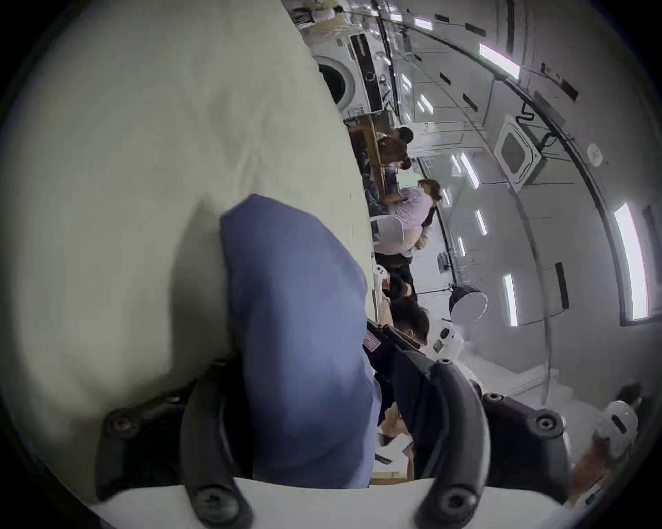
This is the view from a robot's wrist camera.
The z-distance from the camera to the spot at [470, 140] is 4896 millimetres.
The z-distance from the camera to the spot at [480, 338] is 5255 millimetres.
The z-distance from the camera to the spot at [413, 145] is 5540 millimetres.
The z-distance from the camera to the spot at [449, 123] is 4803 millimetres.
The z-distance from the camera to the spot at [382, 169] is 1583 millimetres.
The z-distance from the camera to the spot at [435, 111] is 5202 millimetres.
